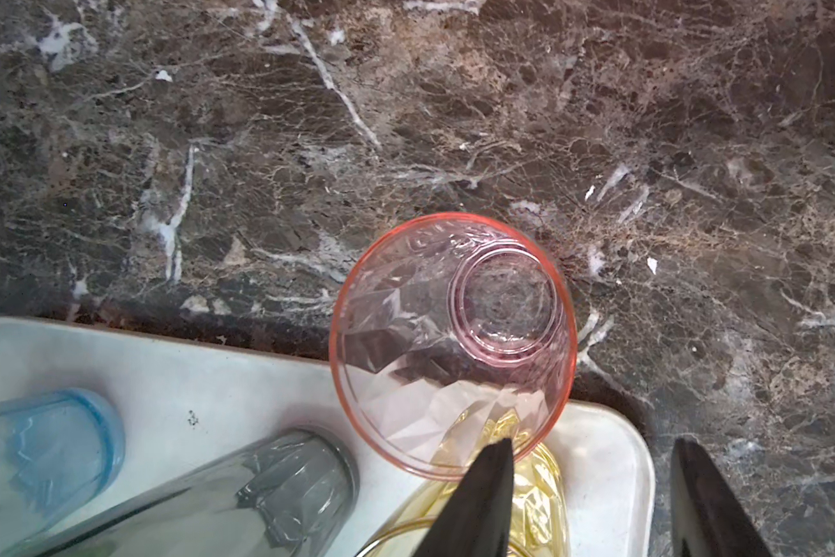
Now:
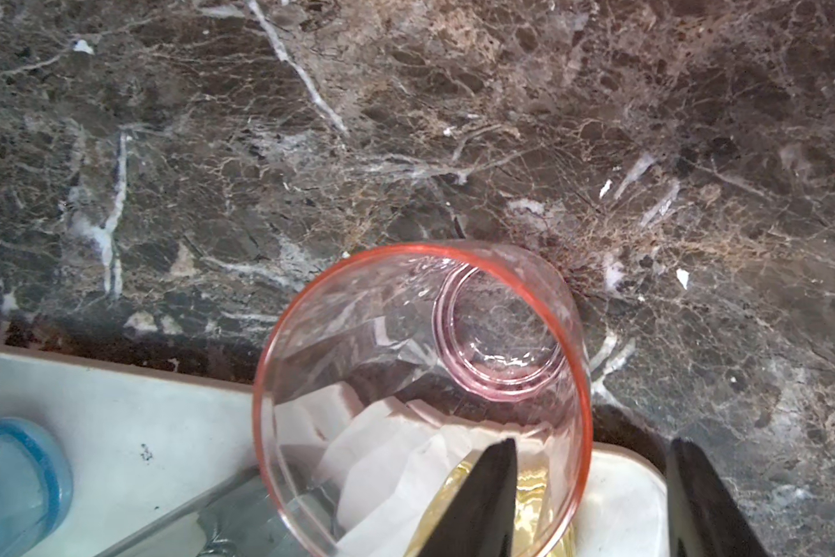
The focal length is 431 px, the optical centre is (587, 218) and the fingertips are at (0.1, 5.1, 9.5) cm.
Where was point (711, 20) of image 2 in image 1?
[672, 62]
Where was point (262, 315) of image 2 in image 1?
[301, 298]
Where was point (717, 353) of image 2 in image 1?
[680, 327]
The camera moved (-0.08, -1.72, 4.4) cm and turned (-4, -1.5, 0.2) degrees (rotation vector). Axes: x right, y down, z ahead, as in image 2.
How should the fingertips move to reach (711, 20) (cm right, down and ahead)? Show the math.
In image 1: (672, 62)
Lens distortion: small
Corrected for the turn = (672, 62) rotated by (4, 1.5, -0.2) degrees = (686, 26)
Parallax in x = 686 − 711 = -25 px
Pixels from centre = 686 − 587 = 99 px
Depth = (focal length × move right − pixels from centre × move ahead) ÷ parallax = (431 × (-0.08) − 99 × 4.4) ÷ (-25) = (-34.48 − 435.6) ÷ (-25) = -470.08 ÷ (-25) = 18.8 cm
Right of the camera ≈ 5.4 cm
Down from the camera ≈ -8.1 cm
Offset = (right, down, depth) − fingertips = (5.4, -8.1, 18.8) − (0.1, 5.1, 9.5) = (5.3, -13.2, 9.3) cm
Is that point where the fingertips would close? no
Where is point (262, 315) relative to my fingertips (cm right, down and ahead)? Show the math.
In image 1: (301, 298)
Lens distortion: small
Corrected for the turn = (301, 298) rotated by (4, 1.5, -0.2) degrees = (320, 267)
Parallax in x = 320 − 262 = 58 px
Pixels from centre = 320 − 587 = -267 px
Depth = (focal length × move right − pixels from centre × move ahead) ÷ parallax = (431 × (-0.08) − (-267) × 4.4) ÷ 58 = (-34.48 − (-1174.8)) ÷ 58 = 1140.32 ÷ 58 = 19.7 cm
Right of the camera ≈ -14.9 cm
Down from the camera ≈ 4.2 cm
Offset = (right, down, depth) − fingertips = (-14.9, 4.2, 19.7) − (0.1, 5.1, 9.5) = (-15.0, -0.9, 10.2) cm
Is that point where the fingertips would close? no
